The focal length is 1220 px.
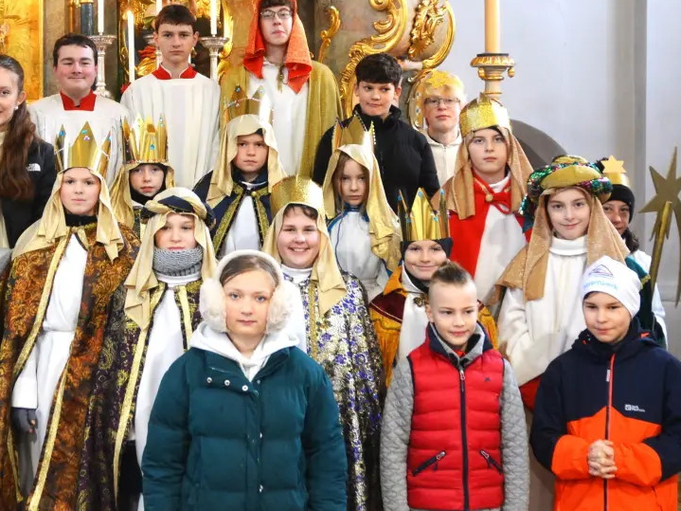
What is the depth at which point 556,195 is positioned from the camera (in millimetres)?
4681

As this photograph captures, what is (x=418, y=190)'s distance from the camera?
17.3 feet

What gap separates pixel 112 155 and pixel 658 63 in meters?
5.90

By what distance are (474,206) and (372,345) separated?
3.07 ft

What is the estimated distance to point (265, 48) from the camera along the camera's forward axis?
20.1 feet

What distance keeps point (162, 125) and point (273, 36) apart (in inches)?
27.9

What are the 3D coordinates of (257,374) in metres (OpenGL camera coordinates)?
(-0.26, -0.37, -3.80)

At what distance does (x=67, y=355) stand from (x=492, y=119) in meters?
2.02

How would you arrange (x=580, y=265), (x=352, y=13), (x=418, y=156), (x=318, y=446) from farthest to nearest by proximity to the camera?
(x=352, y=13), (x=418, y=156), (x=580, y=265), (x=318, y=446)

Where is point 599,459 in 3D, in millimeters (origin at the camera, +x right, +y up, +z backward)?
(832, -661, -4131)

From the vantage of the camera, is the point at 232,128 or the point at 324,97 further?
the point at 324,97

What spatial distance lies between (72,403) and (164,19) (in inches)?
93.0

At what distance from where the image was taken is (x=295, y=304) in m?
3.89

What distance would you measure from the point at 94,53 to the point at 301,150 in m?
1.15

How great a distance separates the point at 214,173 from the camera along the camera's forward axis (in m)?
5.13

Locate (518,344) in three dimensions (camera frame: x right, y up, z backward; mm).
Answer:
(656, -331, -4686)

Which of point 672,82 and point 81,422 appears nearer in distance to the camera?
point 81,422

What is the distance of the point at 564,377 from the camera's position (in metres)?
4.27

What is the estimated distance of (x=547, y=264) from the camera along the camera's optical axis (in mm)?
4728

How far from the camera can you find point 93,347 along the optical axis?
461cm

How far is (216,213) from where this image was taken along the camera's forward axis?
504 cm

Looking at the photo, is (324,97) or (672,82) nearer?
(324,97)

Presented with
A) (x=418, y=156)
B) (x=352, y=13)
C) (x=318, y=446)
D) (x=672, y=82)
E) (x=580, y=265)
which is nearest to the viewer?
(x=318, y=446)
